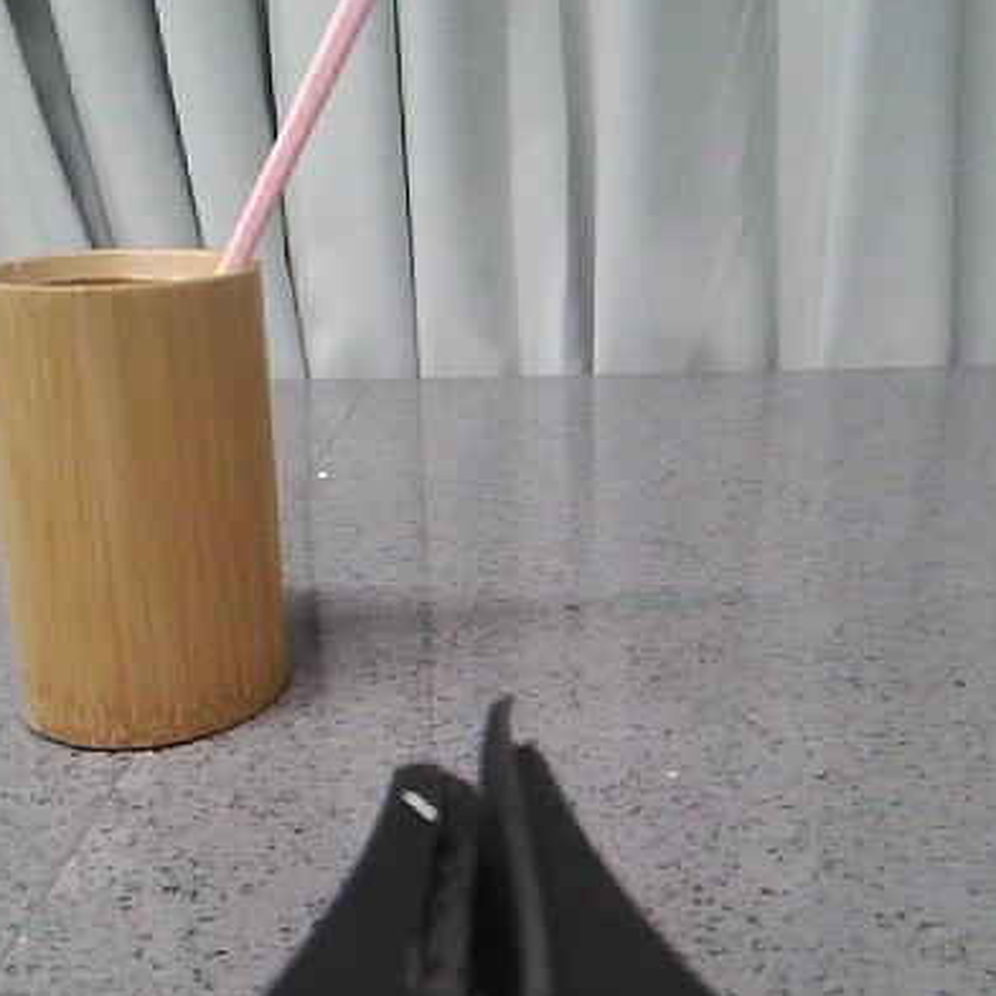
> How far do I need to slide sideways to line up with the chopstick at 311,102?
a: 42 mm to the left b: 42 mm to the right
a: 42 mm to the left
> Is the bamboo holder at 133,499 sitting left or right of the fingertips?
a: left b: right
a: left
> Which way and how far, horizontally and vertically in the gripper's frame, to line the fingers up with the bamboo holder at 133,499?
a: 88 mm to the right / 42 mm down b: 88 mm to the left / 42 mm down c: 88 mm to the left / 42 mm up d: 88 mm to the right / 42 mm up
b: 88 mm to the left / 42 mm down
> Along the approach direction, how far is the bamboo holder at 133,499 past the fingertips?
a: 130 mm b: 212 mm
b: 212 mm
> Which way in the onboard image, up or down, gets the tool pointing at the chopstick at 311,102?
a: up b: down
a: up
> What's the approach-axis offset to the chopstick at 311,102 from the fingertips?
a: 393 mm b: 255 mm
b: 255 mm
